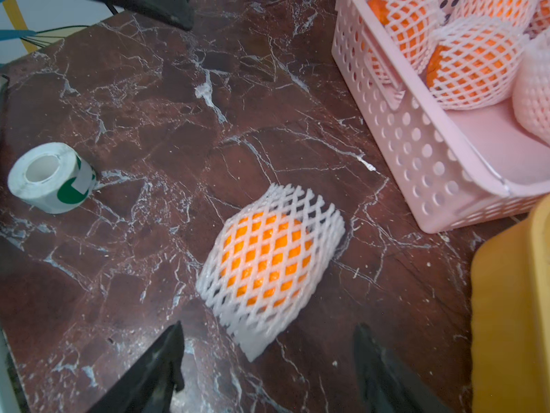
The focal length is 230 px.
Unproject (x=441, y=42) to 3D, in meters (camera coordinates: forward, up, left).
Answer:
(0.207, 0.134, -0.146)

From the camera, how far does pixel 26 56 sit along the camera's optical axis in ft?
0.967

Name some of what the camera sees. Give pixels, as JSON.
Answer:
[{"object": "soft diamond-mesh foam net", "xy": [270, 264]}]

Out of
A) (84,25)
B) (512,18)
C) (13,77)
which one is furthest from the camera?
(84,25)

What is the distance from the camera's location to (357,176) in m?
0.224

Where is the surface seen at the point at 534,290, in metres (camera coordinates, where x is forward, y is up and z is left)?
(0.123, -0.040, -0.131)

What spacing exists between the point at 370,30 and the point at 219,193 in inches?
7.18

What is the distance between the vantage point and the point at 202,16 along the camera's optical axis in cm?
33.9

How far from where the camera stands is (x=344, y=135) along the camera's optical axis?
24.5cm

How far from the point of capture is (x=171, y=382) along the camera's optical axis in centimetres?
8.5

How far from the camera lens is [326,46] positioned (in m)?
0.309

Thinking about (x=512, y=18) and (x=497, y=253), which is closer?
(x=497, y=253)

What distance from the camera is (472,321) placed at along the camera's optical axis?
0.547 feet

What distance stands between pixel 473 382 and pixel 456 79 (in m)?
0.223

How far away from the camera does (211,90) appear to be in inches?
10.66

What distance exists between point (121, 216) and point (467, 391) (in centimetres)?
28.5

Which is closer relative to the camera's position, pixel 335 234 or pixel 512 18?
pixel 335 234

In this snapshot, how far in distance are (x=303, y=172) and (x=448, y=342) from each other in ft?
0.531
